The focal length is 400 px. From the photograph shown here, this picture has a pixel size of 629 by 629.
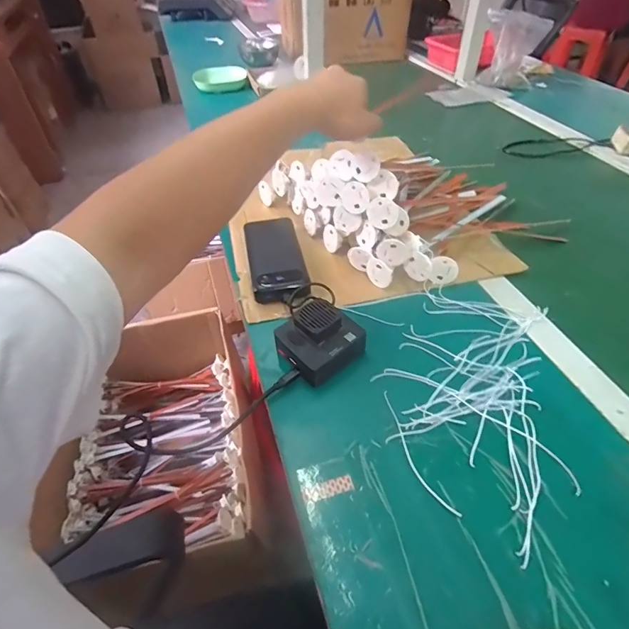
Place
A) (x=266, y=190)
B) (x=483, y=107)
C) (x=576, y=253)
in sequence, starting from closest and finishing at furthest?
(x=576, y=253), (x=266, y=190), (x=483, y=107)

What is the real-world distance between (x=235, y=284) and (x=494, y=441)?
35.6 cm

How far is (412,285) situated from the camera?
511 millimetres

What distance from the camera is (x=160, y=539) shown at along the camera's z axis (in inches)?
19.26

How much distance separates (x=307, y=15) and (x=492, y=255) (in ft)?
2.480

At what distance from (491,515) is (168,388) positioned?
3.361 feet

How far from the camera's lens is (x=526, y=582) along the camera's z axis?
0.299 m

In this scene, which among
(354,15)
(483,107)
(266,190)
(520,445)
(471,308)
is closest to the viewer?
(520,445)

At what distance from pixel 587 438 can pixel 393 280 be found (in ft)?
0.853

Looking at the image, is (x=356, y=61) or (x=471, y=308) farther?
(x=356, y=61)

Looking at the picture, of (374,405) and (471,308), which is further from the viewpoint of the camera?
(471,308)

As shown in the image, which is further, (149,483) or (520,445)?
(149,483)

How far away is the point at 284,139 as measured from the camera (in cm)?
36.6

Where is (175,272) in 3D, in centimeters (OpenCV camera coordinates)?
(-10.6, -3.2, 30.5)

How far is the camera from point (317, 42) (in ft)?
3.140

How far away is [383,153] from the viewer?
0.786 metres

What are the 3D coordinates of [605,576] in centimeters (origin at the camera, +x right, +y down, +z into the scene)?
(21.1, 19.0, 29.9)

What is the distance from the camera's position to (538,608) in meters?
0.288

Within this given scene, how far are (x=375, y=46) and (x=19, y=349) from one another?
147.6 cm

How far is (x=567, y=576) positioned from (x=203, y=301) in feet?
3.537

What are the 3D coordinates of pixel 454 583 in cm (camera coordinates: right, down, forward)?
(10.2, 19.7, 29.9)

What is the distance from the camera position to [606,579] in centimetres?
29.7

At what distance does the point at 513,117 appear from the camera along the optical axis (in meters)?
0.973
